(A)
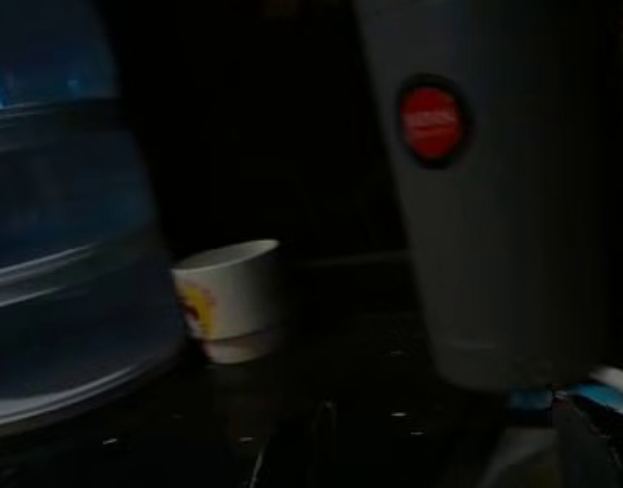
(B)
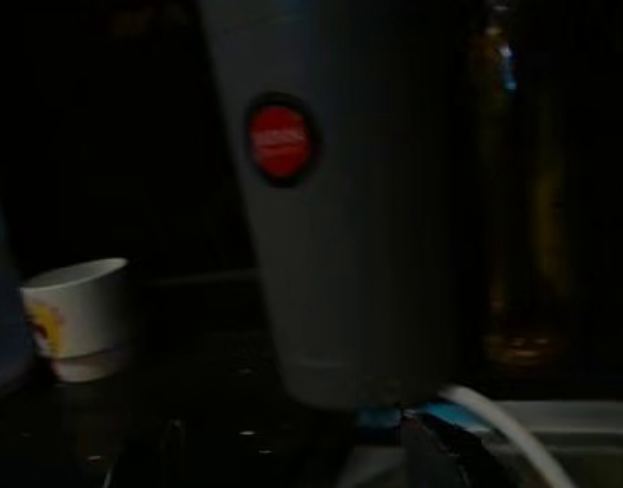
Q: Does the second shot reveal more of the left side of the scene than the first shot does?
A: No.
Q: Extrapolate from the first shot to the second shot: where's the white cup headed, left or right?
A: Left.
